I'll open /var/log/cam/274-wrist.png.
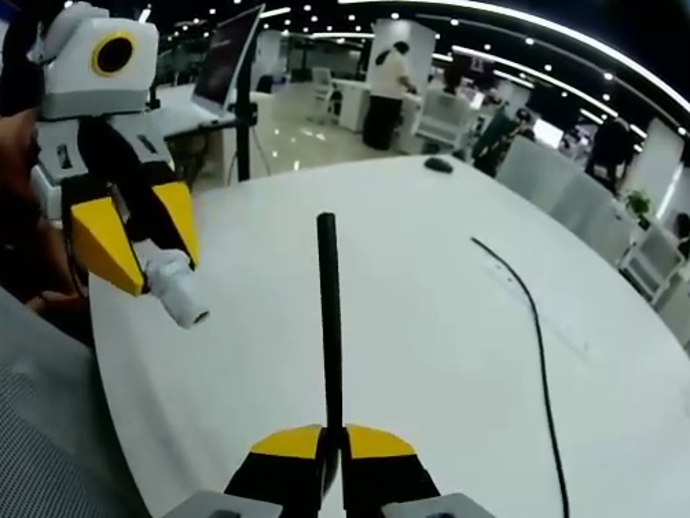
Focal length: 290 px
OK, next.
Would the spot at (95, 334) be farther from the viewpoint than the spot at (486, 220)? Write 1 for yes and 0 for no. 0
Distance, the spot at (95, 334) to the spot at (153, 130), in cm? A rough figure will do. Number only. 27
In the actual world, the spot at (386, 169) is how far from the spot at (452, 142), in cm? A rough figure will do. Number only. 238
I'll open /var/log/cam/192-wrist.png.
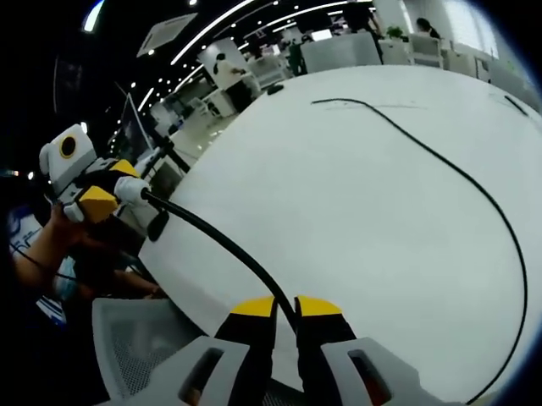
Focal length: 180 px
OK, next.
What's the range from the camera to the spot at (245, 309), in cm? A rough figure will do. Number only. 8
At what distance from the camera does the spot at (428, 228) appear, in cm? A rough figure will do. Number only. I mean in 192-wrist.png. 16
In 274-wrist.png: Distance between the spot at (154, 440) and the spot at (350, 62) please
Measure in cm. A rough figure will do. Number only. 638
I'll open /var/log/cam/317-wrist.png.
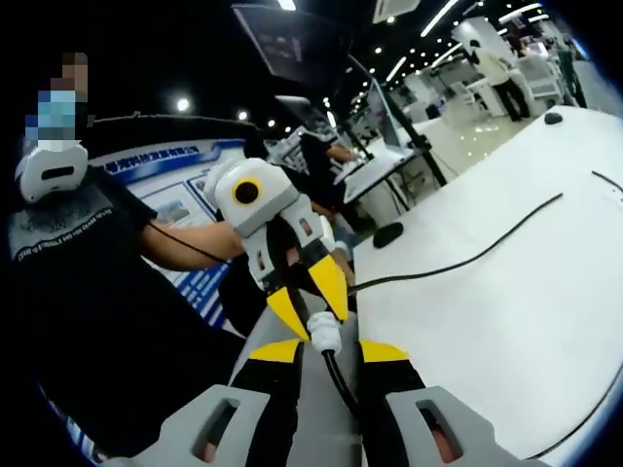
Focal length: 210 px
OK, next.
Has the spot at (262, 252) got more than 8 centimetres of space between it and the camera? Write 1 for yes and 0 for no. 1
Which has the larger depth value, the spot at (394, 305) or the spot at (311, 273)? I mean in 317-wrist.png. spot at (394, 305)
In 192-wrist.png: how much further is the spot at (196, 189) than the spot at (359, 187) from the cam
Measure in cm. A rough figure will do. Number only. 22
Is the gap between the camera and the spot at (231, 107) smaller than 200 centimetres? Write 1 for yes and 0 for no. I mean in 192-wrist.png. 0
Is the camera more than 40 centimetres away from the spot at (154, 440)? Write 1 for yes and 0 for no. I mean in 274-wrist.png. 0
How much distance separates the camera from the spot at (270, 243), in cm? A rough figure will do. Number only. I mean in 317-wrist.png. 20
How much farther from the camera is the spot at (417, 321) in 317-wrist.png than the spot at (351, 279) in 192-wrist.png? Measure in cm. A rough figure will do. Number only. 11
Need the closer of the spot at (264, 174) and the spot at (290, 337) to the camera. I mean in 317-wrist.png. spot at (264, 174)
